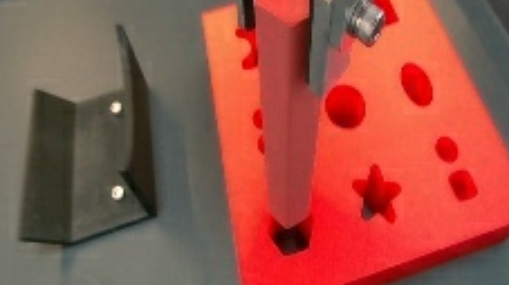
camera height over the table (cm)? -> 31.0
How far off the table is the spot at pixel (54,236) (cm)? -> 1.7
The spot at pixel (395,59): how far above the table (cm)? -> 5.0
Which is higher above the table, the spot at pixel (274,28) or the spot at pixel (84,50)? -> spot at pixel (274,28)
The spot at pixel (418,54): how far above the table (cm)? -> 5.0
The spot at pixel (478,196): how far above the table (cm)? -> 4.9
